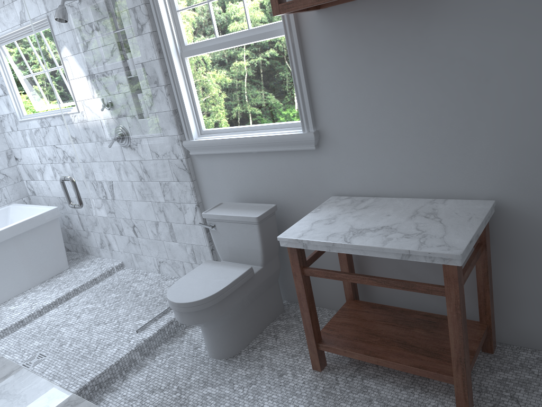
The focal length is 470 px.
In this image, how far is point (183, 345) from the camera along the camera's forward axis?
9.42 ft

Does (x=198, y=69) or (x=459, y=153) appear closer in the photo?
(x=459, y=153)

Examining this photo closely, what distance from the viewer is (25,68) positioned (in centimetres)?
607

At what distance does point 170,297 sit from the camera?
2495 millimetres

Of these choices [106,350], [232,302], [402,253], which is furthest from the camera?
[106,350]

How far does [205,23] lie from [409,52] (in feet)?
44.5

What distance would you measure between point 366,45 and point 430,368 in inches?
57.7

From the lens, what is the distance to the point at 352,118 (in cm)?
235

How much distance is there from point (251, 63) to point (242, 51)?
1.51 ft

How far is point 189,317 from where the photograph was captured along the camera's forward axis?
8.03 ft

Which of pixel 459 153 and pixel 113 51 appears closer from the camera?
pixel 459 153

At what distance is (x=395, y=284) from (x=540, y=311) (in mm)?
770

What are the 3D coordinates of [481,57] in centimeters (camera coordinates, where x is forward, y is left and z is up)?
(191, -85, 59)

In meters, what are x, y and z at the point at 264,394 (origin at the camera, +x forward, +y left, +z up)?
(2.32, 0.03, -0.94)

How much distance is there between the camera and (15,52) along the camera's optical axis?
6078mm

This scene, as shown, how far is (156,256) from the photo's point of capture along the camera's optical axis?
18.2 ft

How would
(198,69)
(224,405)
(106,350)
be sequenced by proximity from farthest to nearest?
(198,69), (106,350), (224,405)

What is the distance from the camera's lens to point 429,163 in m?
2.20

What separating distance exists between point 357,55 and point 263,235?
1091 millimetres

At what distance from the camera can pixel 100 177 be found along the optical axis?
5539 millimetres

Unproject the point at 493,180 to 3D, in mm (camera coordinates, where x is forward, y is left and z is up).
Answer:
(2059, -976, 99)

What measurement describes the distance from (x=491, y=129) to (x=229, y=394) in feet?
5.75

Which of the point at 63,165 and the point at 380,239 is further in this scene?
the point at 63,165
